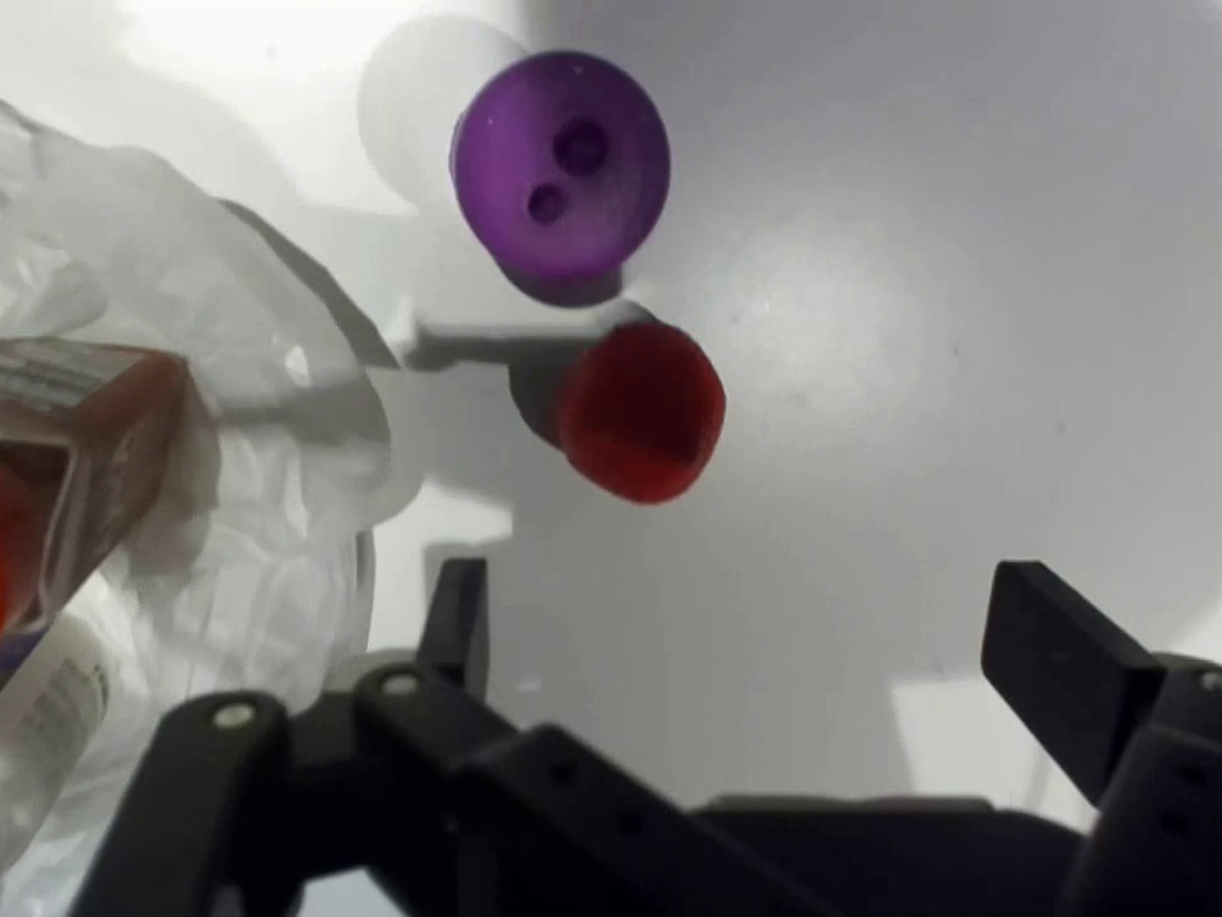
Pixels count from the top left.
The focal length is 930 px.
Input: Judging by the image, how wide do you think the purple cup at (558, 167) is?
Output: Maybe 4.4 centimetres.
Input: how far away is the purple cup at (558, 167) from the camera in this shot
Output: I'd estimate 18.8 centimetres.
